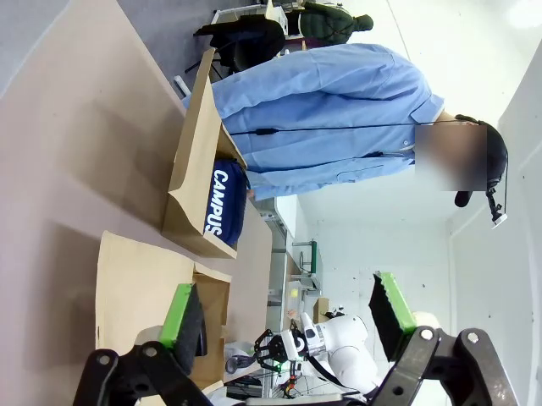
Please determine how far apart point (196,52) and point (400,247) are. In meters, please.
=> 3.065 meters
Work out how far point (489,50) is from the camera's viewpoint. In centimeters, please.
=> 202.8 centimeters
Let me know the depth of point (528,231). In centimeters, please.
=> 186.2 centimeters
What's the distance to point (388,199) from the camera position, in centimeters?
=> 343.1 centimeters
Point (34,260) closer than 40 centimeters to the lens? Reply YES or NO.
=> YES
